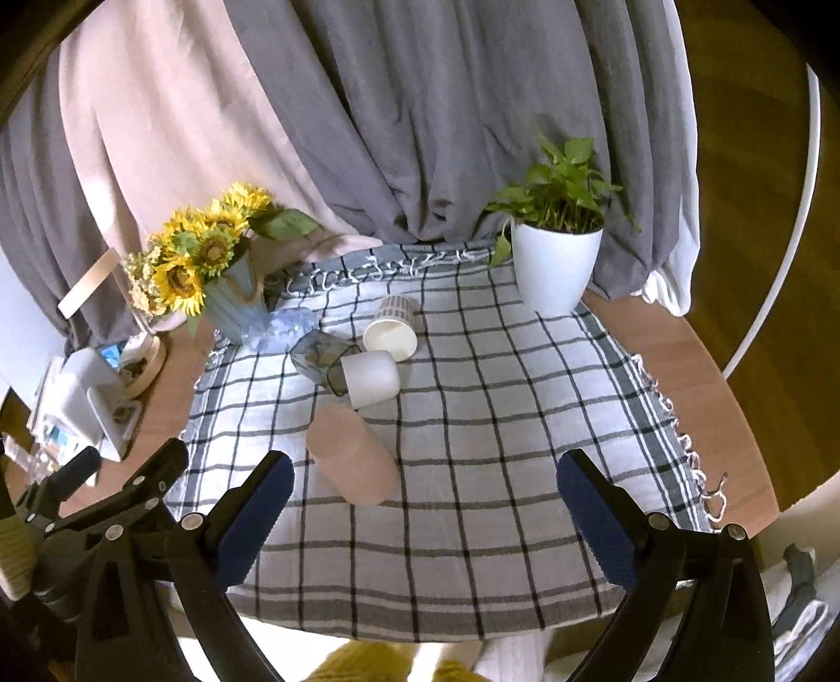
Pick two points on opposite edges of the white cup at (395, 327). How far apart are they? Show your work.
Actual size ≈ 6.1 cm
Endpoints: (373, 318), (415, 335)
Size in the image = sqrt((415 - 373)^2 + (335 - 318)^2) = 45 px
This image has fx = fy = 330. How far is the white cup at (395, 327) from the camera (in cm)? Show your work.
Distance = focal length * actual size / size in the image = 330 * 6.1 / 45 = 44.7 cm
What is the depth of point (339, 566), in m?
0.28
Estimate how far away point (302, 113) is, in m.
0.38
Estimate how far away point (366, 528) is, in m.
0.31
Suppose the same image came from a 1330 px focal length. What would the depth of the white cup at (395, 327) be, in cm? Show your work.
Distance = focal length * actual size / size in the image = 1330 * 6.1 / 45 = 180.3 cm
